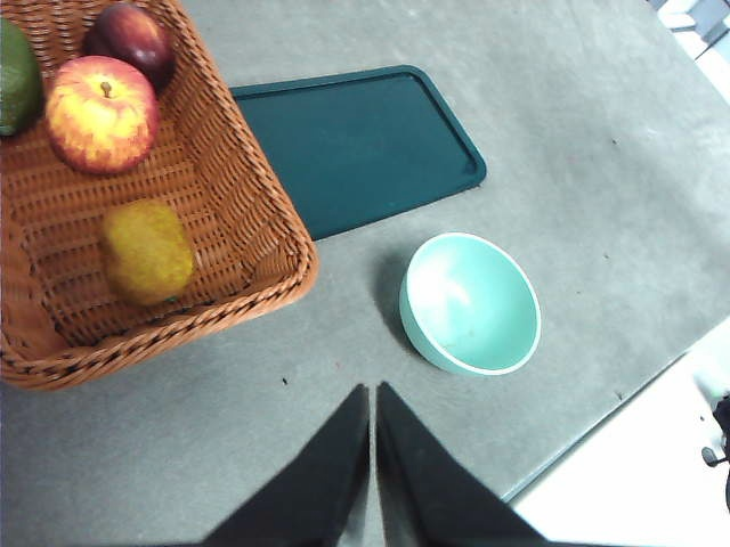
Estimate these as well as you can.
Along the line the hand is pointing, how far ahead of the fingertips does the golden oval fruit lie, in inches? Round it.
8 inches ahead.
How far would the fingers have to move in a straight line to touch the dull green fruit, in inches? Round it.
14 inches from the fingertips.
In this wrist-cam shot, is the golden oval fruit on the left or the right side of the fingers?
Pretty sure it's left.
